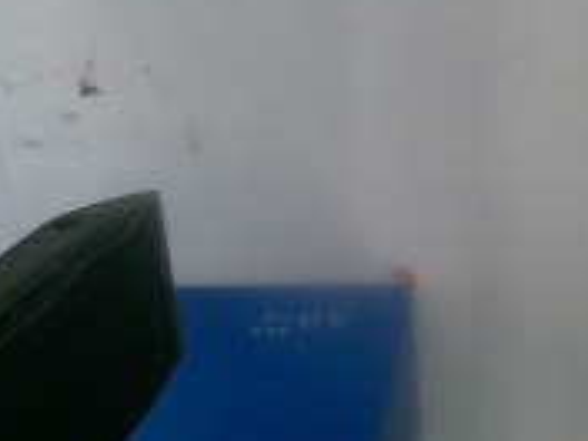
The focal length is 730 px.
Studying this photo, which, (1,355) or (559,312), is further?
(559,312)

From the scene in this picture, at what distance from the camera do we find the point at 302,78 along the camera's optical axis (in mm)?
261

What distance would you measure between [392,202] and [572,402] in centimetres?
11.3

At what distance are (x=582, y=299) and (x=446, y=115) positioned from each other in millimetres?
90

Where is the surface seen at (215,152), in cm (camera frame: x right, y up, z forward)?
(-2.7, 2.6, 27.9)

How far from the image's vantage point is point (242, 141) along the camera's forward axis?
27.5cm

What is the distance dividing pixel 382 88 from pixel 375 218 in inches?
1.97

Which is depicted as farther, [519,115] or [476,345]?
[476,345]

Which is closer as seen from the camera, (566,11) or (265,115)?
(566,11)

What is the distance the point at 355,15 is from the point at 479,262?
103mm

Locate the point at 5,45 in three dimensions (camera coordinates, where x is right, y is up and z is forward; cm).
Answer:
(-10.0, 6.3, 28.3)

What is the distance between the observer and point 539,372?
0.282 m

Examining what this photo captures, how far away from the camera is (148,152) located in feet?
0.938

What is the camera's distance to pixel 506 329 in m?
0.278

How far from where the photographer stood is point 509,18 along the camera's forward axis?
23.5 centimetres

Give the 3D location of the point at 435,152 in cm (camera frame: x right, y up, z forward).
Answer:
(5.2, 2.5, 25.9)

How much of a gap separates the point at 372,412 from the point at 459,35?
12.8cm

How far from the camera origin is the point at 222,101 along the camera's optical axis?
0.890ft

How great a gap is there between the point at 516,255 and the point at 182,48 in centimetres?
14.3

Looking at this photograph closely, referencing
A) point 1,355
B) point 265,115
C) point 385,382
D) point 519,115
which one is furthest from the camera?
point 265,115

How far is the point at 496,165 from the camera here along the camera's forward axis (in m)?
0.255

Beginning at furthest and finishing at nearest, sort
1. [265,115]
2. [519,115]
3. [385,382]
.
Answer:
[265,115]
[519,115]
[385,382]

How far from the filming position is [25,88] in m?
0.288
